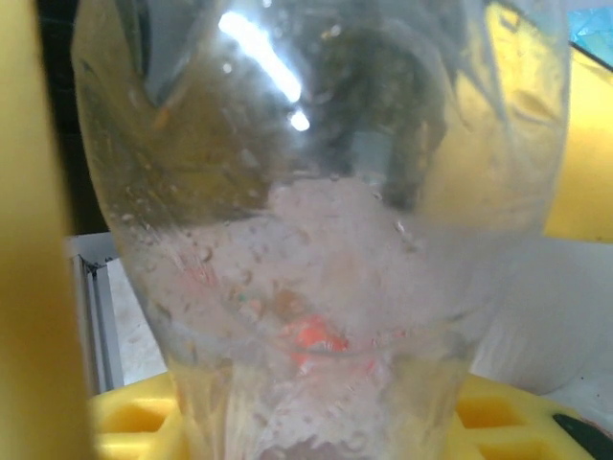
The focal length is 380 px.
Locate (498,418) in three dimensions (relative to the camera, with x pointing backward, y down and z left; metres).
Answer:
(-0.070, 0.034, -0.036)

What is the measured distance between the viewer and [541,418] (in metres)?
0.063

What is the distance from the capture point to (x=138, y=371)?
480 mm

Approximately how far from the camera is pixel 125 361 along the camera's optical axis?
49.4 cm

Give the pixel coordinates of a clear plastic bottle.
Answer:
(315,268)

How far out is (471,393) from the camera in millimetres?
72

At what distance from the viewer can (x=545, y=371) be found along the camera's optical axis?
37.1 cm

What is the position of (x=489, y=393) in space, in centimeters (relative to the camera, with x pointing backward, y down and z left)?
(-7.1, 3.0, -3.5)

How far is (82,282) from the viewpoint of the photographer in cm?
64.9

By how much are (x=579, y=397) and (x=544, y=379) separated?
0.039 meters

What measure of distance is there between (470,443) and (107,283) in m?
0.680

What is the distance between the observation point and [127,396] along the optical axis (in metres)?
0.071

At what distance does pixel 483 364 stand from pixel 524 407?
313mm

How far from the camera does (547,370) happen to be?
1.222 ft

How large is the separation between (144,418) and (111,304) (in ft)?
1.941
